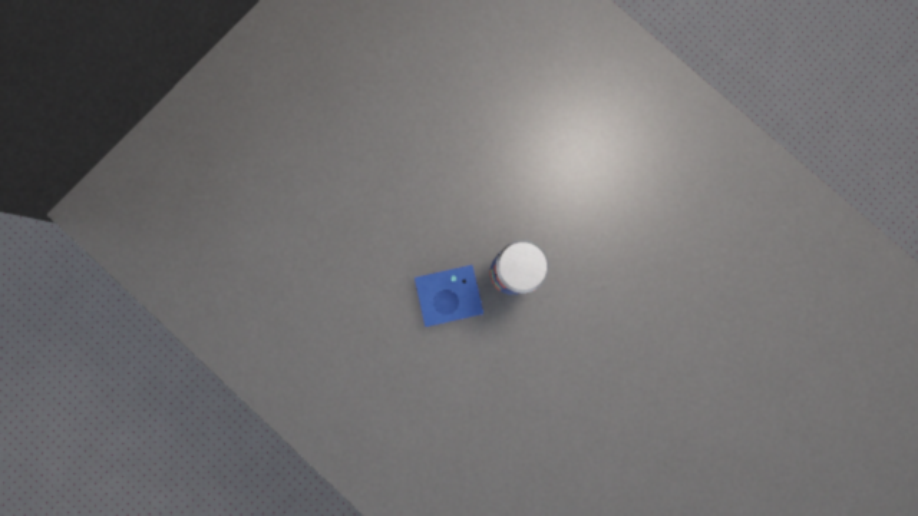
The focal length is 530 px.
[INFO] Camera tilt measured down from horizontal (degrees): 85
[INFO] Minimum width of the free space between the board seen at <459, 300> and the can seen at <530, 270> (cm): 2.2
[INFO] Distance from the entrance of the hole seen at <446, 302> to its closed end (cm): 1.2
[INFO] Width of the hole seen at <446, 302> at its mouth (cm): 3.6
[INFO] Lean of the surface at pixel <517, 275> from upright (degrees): 90
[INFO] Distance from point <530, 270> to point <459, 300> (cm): 14.2
